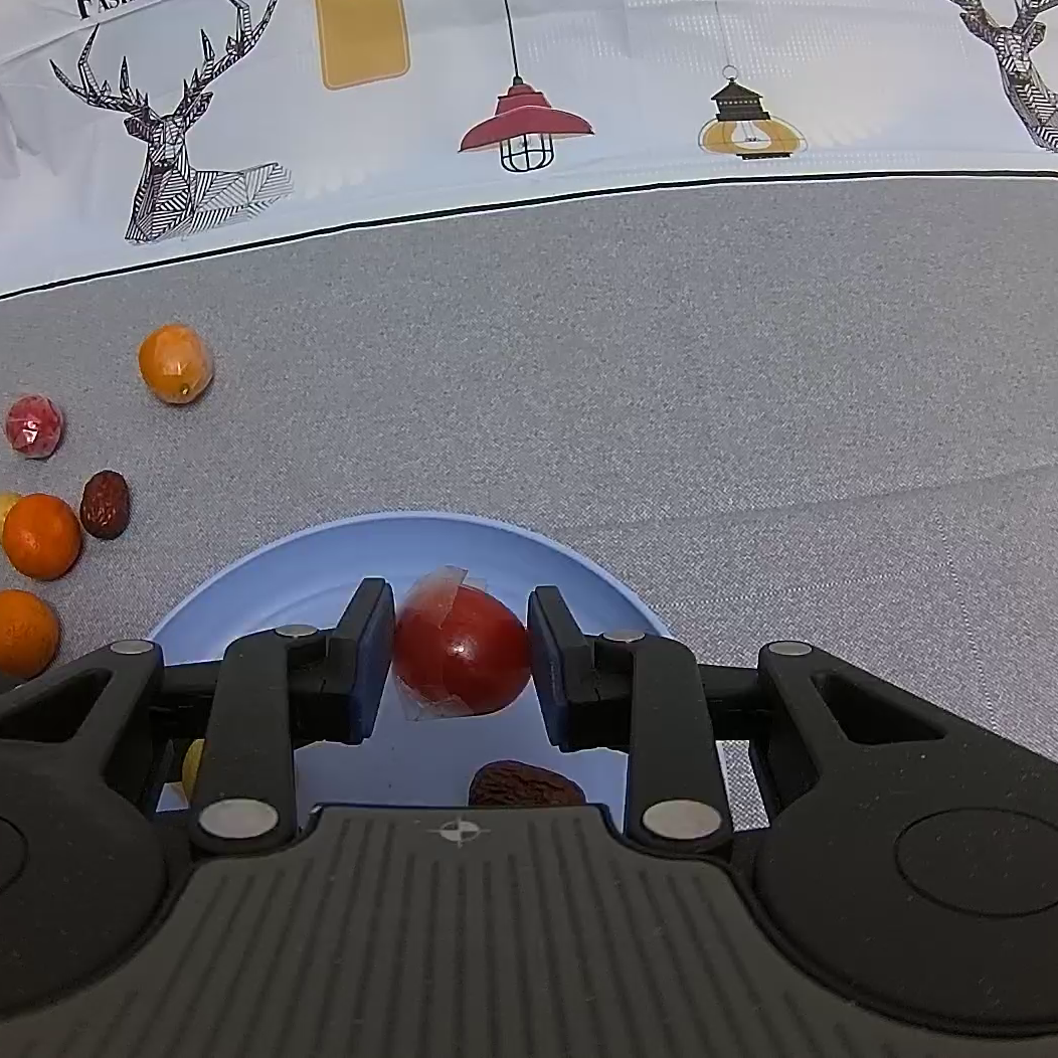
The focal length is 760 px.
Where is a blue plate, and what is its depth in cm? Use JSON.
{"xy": [298, 578], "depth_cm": 25.3}
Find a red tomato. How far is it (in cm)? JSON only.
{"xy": [466, 656], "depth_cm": 13.9}
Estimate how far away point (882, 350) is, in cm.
28.9
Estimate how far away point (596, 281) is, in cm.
34.9
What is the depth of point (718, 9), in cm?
41.1
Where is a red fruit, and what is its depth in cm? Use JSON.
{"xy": [35, 424], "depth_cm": 33.2}
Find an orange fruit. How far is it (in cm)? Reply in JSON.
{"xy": [41, 538], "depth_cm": 28.0}
